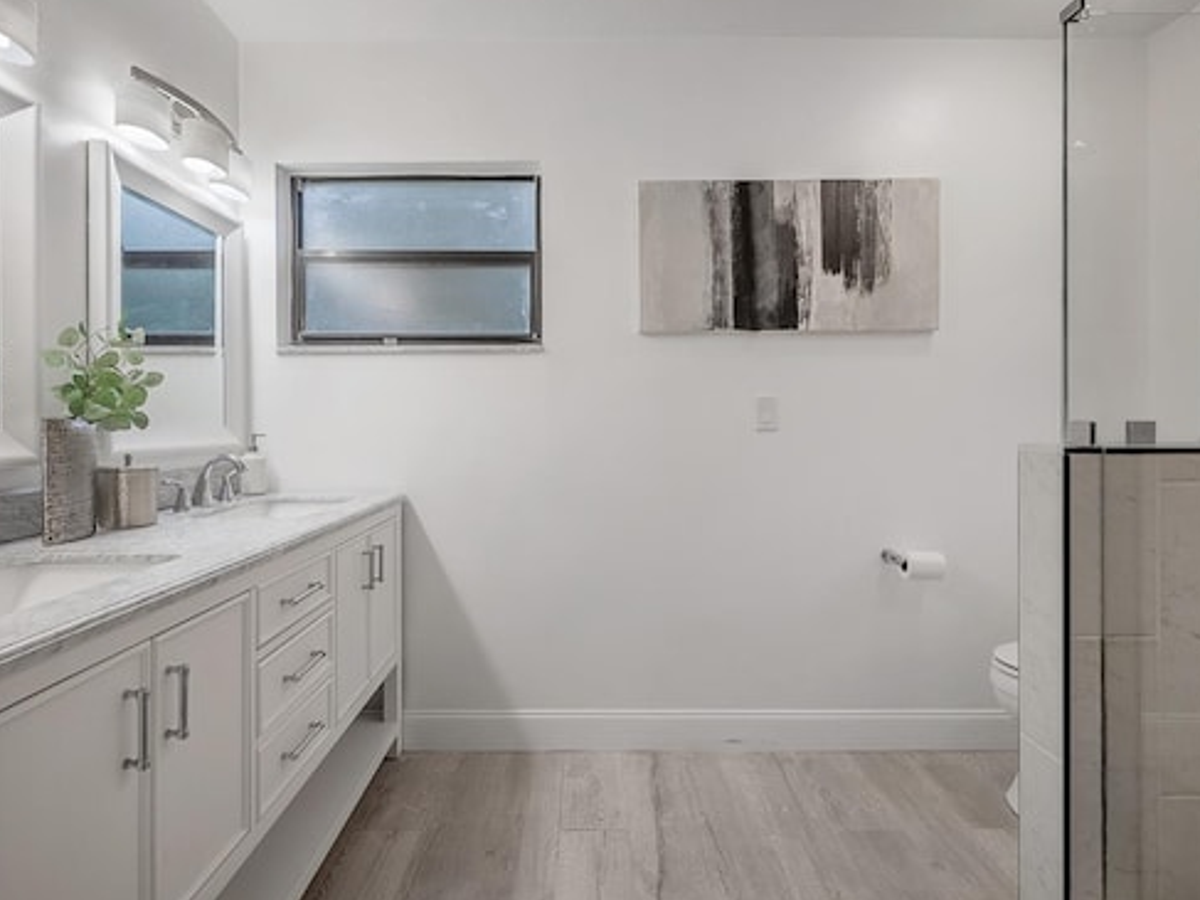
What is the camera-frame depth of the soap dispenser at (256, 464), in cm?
229.5
